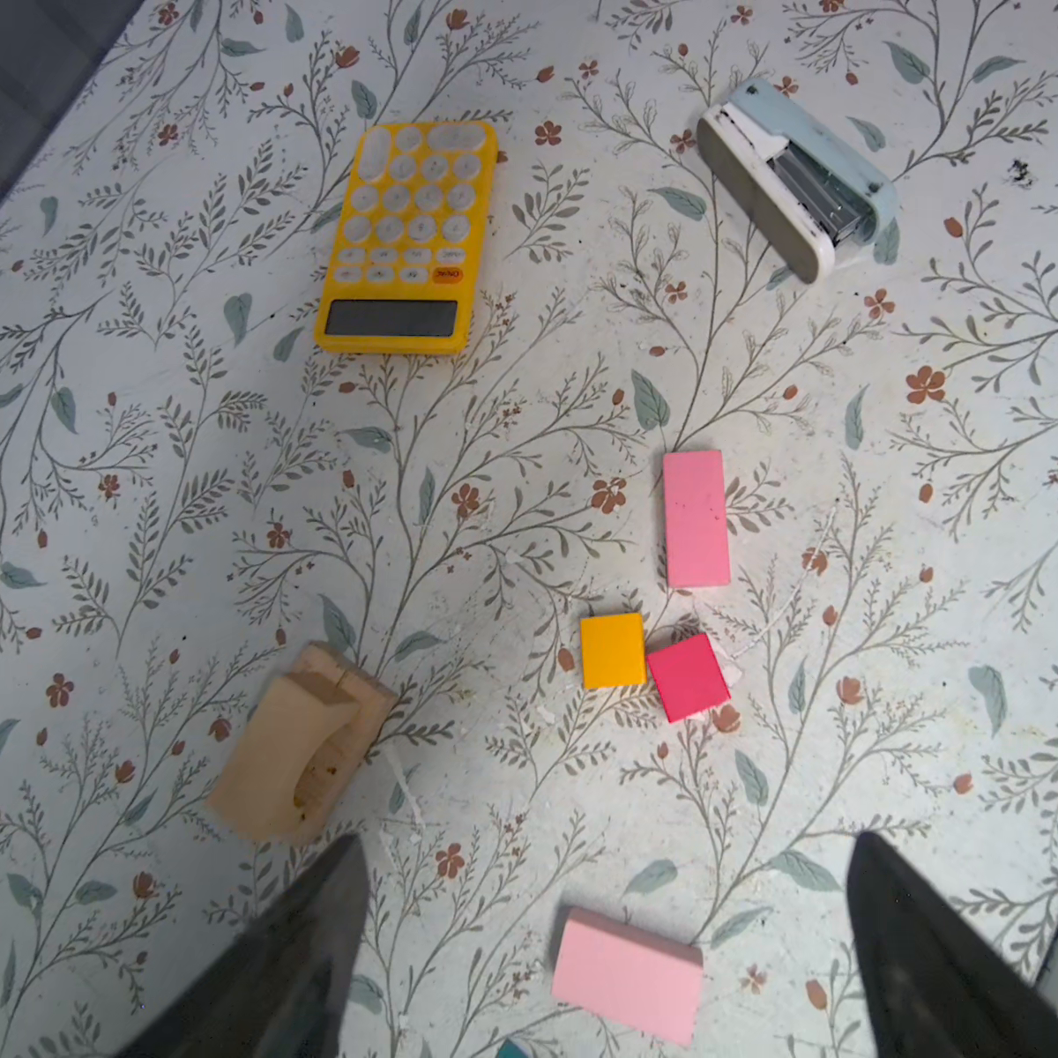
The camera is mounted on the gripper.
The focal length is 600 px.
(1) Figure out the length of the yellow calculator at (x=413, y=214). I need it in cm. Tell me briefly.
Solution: The object referred to as the yellow calculator at (x=413, y=214) is roughly 13.9 cm long.
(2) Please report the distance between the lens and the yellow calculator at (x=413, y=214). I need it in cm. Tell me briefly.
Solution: Along the camera's viewing axis, the yellow calculator at (x=413, y=214) is 33.5 cm out.
